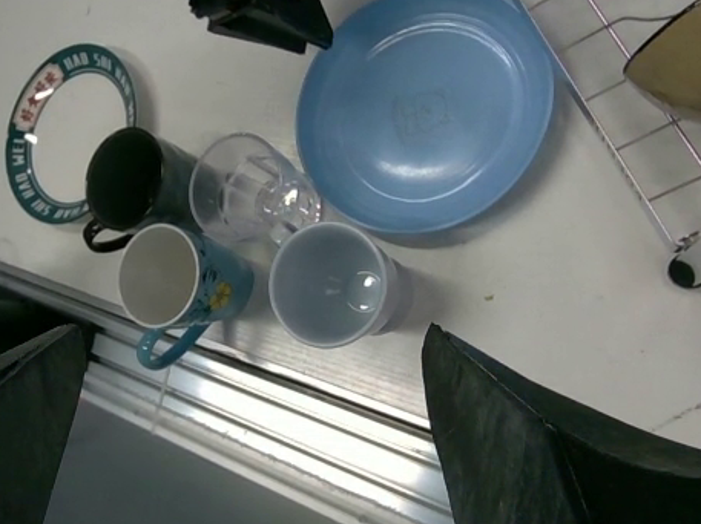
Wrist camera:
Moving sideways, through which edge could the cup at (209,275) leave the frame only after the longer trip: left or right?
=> right
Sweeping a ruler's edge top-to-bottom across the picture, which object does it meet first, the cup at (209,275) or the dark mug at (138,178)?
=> the dark mug
